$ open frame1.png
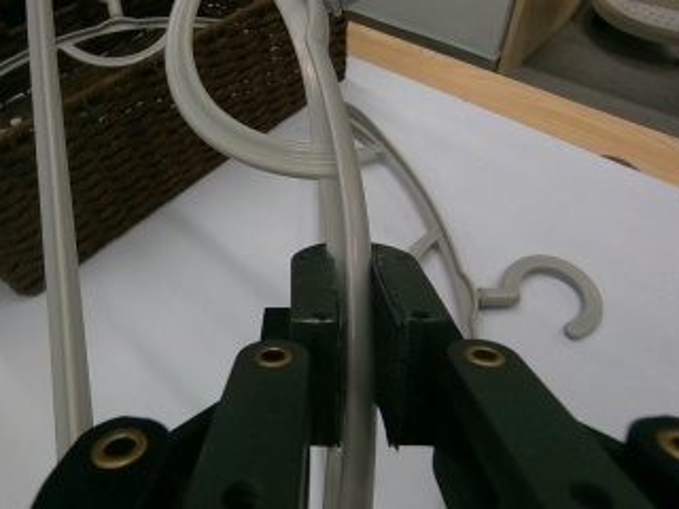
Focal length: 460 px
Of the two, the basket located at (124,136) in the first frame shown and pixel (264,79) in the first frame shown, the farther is pixel (264,79) in the first frame shown.
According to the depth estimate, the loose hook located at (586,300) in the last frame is 13 in from the camera.
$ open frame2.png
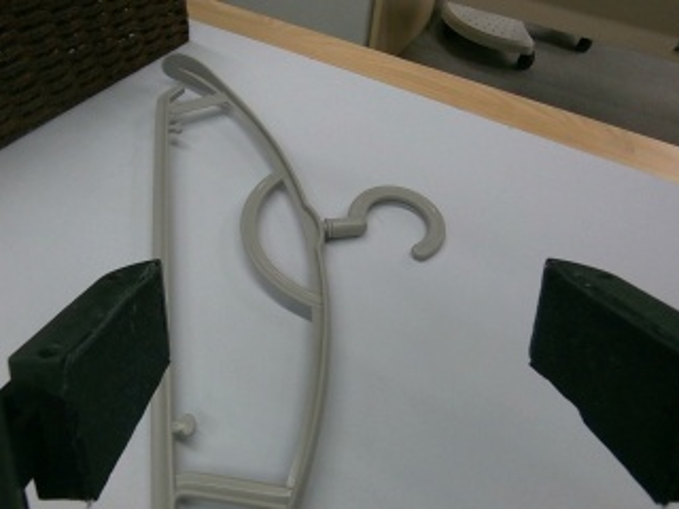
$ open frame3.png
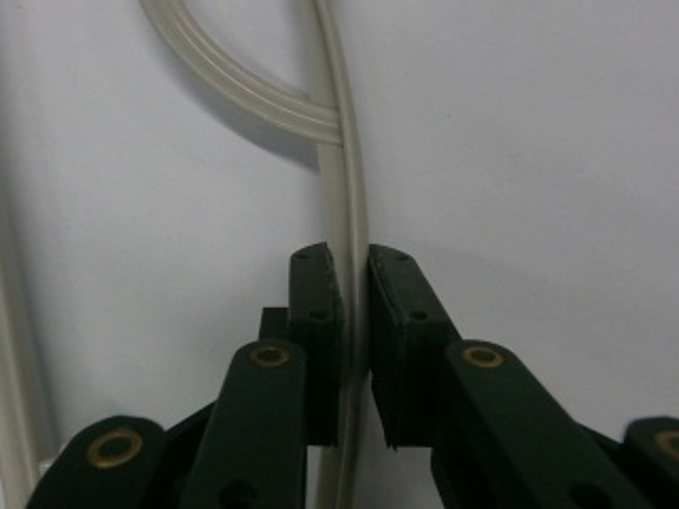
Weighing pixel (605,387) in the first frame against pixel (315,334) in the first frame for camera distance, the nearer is pixel (315,334) in the first frame.
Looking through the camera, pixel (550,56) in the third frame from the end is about 64 in away.
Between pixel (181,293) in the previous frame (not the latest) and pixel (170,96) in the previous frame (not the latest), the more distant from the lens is pixel (170,96) in the previous frame (not the latest).
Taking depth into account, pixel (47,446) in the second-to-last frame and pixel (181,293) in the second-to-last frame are 8 in apart.
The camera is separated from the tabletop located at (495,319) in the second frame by 11 in.
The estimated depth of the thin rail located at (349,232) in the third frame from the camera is 4 in.
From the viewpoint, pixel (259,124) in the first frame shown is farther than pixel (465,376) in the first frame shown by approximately 14 in.
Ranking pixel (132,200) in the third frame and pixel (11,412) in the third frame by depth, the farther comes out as pixel (132,200) in the third frame.
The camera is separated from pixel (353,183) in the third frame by 4 in.
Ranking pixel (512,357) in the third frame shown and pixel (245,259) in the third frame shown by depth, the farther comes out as pixel (245,259) in the third frame shown.
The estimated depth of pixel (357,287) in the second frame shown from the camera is 11 in.
